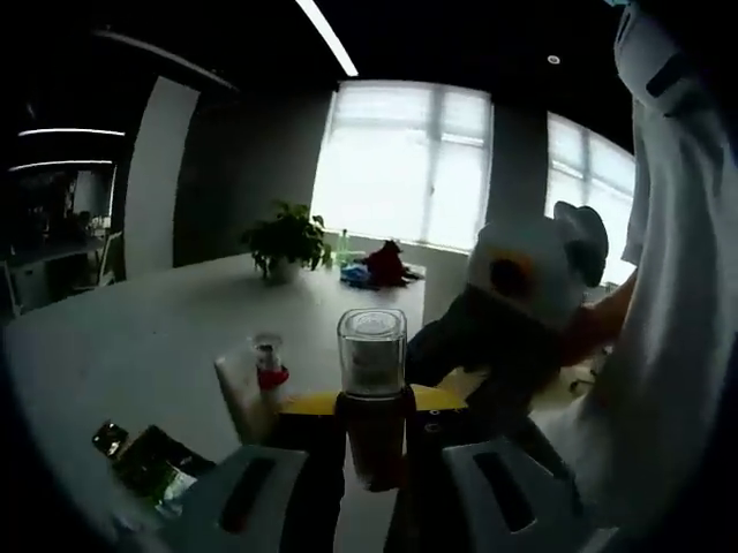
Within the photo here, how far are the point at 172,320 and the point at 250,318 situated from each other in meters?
0.244

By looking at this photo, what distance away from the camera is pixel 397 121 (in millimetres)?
2212

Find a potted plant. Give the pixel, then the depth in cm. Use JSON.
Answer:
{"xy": [286, 242], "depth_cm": 93.1}

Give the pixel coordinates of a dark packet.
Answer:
[150,461]

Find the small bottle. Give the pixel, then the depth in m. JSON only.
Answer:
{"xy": [269, 363], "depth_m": 0.233}

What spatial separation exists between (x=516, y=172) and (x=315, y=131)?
7.171ft

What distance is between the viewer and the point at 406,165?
229.3 cm

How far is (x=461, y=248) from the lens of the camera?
7.656 ft

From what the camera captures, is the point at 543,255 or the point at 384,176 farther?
the point at 384,176

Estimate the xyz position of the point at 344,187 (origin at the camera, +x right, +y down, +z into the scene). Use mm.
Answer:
(-314, -939, 2454)

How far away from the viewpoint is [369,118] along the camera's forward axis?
2257mm

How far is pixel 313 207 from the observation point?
2.553m

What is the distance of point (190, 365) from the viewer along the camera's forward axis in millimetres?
362

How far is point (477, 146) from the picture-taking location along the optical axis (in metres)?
2.097

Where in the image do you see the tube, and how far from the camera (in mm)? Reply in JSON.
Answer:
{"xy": [236, 398], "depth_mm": 178}

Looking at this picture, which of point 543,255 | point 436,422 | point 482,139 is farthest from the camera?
point 482,139

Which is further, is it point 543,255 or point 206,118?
point 206,118

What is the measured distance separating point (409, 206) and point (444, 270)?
72.1cm

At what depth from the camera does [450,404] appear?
0.268 ft

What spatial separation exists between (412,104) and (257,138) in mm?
1875

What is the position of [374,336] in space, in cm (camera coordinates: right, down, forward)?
(0.0, 2.5, 9.6)
